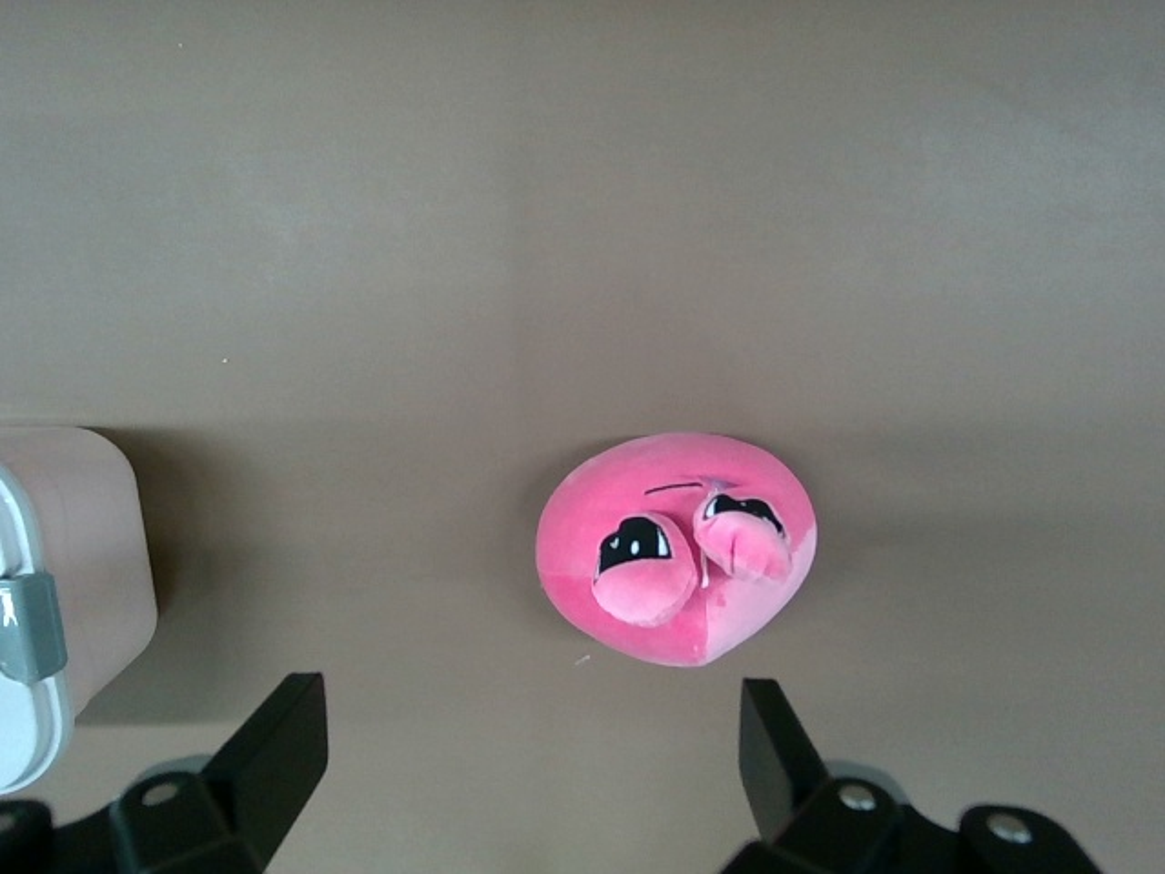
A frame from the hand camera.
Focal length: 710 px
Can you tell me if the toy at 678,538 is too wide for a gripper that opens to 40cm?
nope
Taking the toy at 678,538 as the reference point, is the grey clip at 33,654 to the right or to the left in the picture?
left
